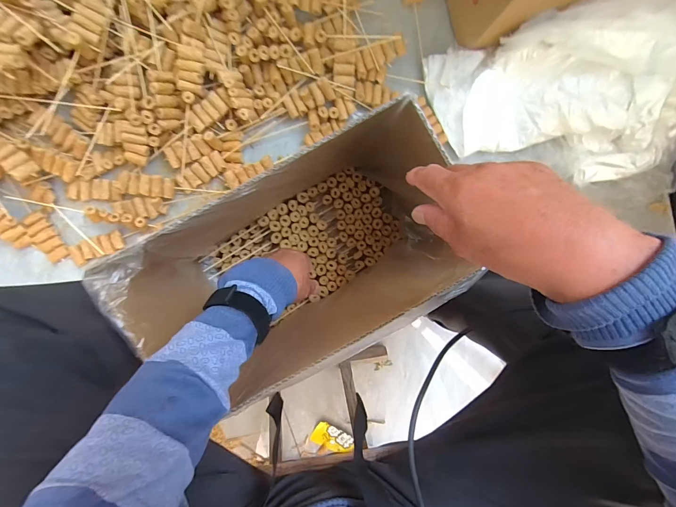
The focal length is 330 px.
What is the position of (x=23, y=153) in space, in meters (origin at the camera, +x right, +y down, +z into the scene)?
(-0.519, -0.166, 0.548)

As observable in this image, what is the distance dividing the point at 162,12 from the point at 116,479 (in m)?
0.668

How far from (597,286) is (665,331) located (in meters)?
0.033

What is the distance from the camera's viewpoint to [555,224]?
18.9cm

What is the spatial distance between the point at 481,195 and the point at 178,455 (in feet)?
0.884

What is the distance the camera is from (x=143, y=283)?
0.380m

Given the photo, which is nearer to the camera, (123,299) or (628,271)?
(628,271)

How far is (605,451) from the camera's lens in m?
0.261

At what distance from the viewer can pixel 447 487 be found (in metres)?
0.301

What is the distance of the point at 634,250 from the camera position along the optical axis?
0.174 meters

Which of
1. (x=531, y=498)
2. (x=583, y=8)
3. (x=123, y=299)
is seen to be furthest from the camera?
(x=583, y=8)

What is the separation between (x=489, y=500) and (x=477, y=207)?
25.4 cm

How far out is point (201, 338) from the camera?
0.287 metres

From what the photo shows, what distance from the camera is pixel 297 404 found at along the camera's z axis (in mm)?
714

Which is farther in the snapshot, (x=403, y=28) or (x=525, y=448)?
(x=403, y=28)

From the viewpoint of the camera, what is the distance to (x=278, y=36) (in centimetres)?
56.7

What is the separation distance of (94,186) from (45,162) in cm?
7.4

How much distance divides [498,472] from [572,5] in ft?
2.166

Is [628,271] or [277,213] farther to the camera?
[277,213]

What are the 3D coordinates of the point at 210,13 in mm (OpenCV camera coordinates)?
(-214, -402, 555)

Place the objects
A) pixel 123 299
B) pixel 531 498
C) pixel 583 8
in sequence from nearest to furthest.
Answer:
pixel 531 498
pixel 123 299
pixel 583 8

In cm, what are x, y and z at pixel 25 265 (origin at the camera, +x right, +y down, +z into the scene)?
(-59.5, 2.3, 63.1)

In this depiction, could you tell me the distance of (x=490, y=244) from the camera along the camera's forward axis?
0.692 feet
